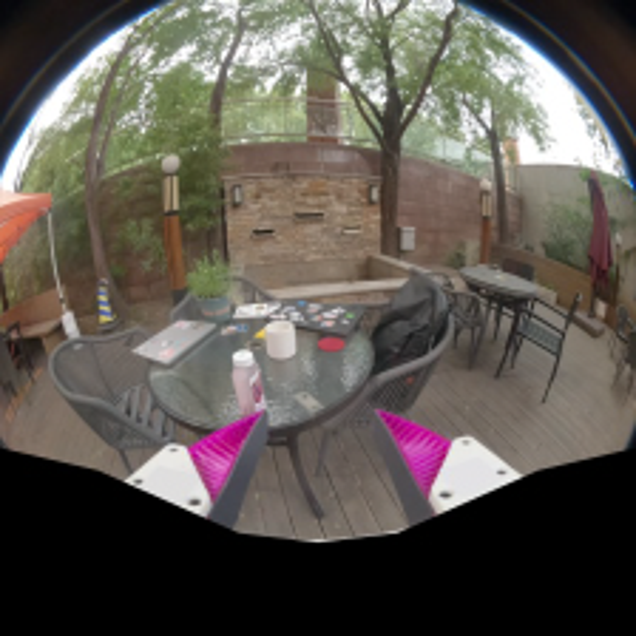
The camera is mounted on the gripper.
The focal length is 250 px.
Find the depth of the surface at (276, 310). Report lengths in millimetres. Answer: 1033
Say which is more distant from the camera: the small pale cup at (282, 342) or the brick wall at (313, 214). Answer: brick wall
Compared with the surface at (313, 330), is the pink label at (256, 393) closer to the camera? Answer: yes
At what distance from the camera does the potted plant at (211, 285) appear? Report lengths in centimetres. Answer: 93.2
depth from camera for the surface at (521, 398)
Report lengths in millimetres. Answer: 1310
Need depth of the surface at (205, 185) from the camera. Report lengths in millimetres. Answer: 2611
